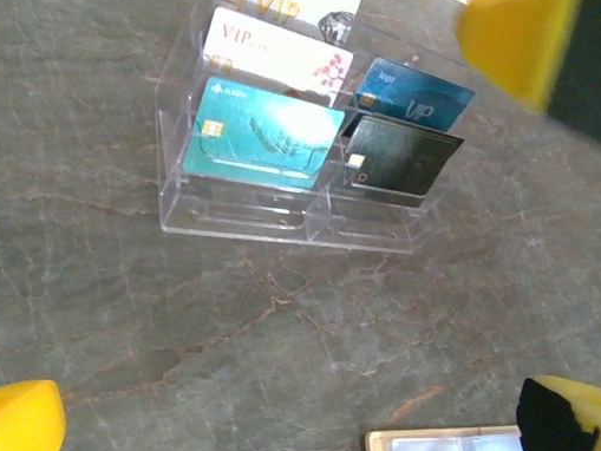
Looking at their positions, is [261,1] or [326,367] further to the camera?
[326,367]

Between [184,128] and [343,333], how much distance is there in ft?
0.518

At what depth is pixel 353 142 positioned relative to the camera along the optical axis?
0.953ft

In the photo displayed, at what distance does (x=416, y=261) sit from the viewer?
0.362 m

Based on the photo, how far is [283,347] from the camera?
0.268 m

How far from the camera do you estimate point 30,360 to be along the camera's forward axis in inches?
7.79

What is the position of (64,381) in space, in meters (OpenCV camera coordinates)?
(-0.106, 0.070, 0.202)

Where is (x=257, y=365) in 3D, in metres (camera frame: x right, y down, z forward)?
(-0.024, 0.077, 0.255)

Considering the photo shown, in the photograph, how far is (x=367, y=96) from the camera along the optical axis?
29.0cm

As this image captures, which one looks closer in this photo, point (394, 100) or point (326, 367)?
point (326, 367)

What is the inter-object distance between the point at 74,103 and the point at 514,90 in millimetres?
234

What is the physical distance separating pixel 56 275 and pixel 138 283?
40 mm

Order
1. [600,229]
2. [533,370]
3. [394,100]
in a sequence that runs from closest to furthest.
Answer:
[394,100] < [533,370] < [600,229]

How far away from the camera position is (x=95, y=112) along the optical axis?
0.883 feet

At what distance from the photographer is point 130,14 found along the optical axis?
1.041 ft

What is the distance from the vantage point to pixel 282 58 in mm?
252

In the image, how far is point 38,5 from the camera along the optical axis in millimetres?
281

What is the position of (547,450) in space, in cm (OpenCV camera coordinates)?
(4.5, 4.1, 8.5)

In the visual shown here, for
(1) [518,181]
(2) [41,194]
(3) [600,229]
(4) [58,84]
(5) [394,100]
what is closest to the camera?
(2) [41,194]

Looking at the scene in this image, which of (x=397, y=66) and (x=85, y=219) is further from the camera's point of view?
(x=397, y=66)

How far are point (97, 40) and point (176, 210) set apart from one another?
0.418ft

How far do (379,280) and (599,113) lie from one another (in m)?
0.216

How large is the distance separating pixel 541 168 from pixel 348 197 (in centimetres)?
34.2
